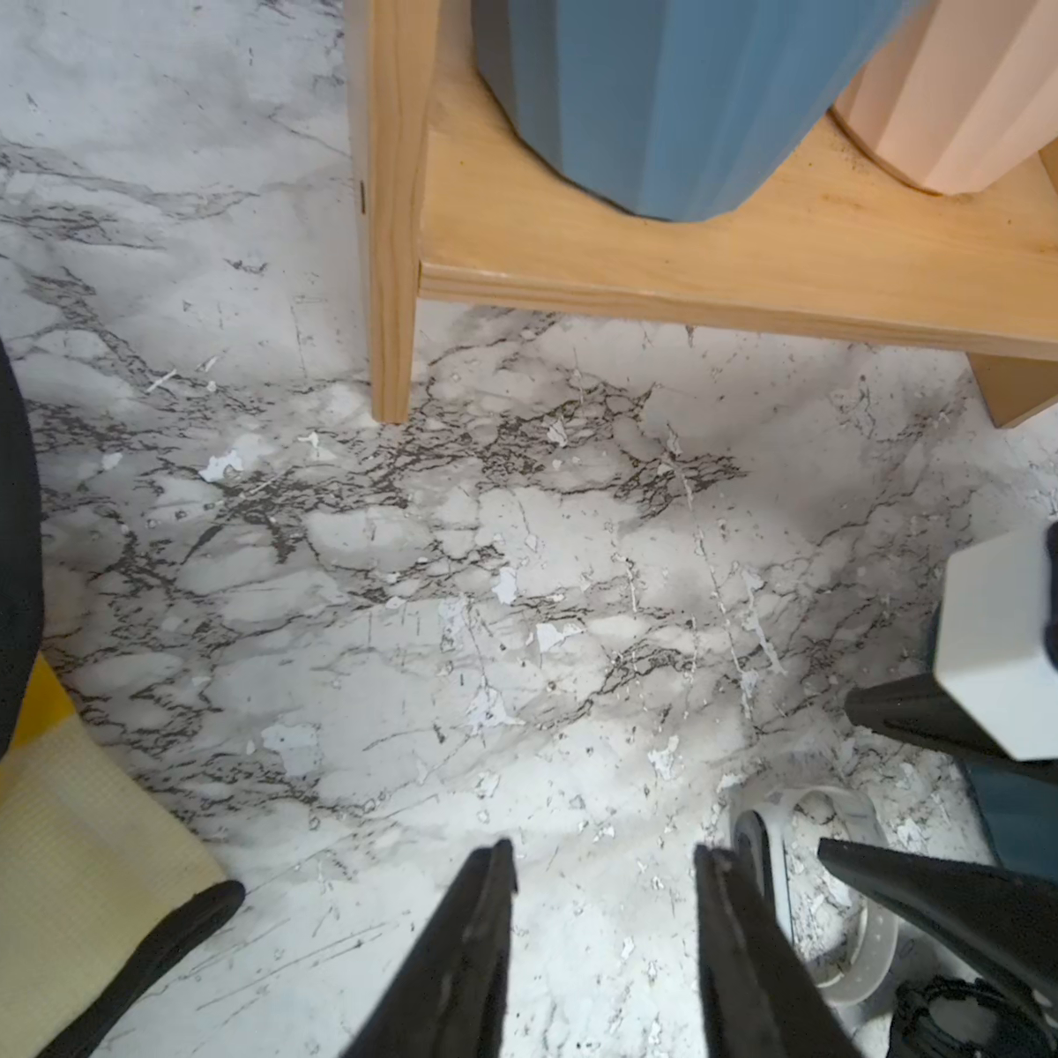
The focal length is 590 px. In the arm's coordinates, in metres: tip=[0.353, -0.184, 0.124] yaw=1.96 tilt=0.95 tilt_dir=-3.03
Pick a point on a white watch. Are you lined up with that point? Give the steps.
White watch: at (879, 938)
Going straight down, the gripper lands at: (476, 852)
Error right in the image: about 0.154 m
Error up in the image: about -0.030 m
Image right, in the arm's axes = (cos(yaw), sin(yaw)) = (cos(1.96), sin(1.96)) = (-0.379, 0.925)
Image up, in the arm's axes = (-sin(yaw), cos(yaw)) = (-0.925, -0.379)
Move = error right * image right + error up * image up = 0.154 * (-0.379, 0.925) + (-0.030) * (-0.925, -0.379) = (-0.031, 0.154) m
New position = tip + move = (0.353, -0.184) + (-0.031, 0.154) = (0.322, -0.030) m
Length of the move = sqrt((-0.031)^2 + 0.154^2) = 0.157 m
Lined up (within 0.02 m)? 0.157 >= 0.02, so no
